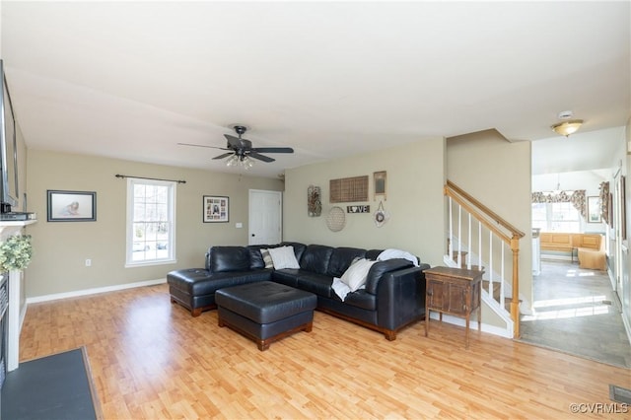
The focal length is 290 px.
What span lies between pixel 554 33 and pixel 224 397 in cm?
317

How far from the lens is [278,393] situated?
7.12 feet

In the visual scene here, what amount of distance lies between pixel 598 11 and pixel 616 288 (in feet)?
18.5

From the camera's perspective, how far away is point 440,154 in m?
3.88

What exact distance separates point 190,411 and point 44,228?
14.5 feet

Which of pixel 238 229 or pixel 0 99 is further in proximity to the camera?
pixel 238 229

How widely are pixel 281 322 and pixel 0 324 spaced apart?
2.20 meters

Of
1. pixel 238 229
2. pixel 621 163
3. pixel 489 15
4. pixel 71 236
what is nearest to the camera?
pixel 489 15

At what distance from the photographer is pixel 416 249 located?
13.4 feet

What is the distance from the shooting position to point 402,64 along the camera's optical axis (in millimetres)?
2002

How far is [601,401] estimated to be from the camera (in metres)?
2.08

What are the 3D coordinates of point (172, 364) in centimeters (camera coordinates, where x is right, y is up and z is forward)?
(-129, -139, 259)

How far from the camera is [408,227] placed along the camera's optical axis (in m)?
4.19

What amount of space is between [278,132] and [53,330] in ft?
11.5

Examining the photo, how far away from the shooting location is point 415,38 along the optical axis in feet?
5.60

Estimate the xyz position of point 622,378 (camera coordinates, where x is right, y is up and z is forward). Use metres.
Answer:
(2.53, -1.38, 2.38)

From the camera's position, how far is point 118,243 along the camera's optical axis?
5.24 meters

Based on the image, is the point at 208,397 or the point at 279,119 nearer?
the point at 208,397

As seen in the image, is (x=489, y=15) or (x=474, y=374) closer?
(x=489, y=15)

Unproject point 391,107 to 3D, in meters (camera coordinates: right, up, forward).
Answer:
(0.75, 1.00, 2.82)

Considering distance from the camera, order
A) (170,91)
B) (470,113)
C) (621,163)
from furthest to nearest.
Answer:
(621,163) → (470,113) → (170,91)

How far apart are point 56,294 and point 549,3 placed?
21.8ft

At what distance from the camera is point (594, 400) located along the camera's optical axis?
6.86 feet
